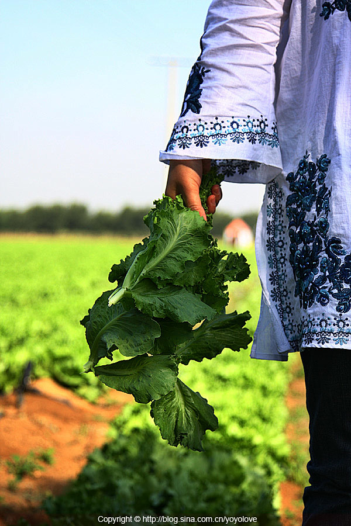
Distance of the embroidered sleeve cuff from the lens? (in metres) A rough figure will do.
1.2 meters

